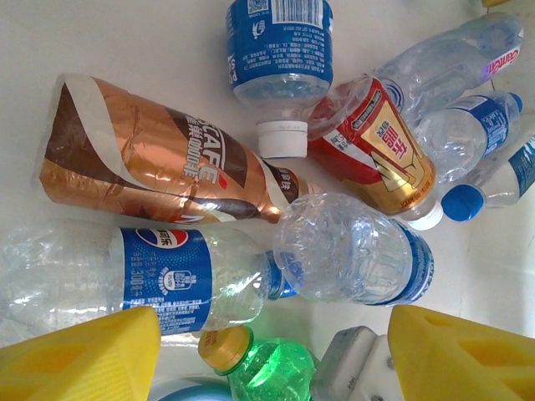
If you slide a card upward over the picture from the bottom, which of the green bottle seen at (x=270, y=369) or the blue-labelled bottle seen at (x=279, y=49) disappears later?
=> The blue-labelled bottle.
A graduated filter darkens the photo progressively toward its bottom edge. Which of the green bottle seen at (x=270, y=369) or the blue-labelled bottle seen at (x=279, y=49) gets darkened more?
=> The green bottle.
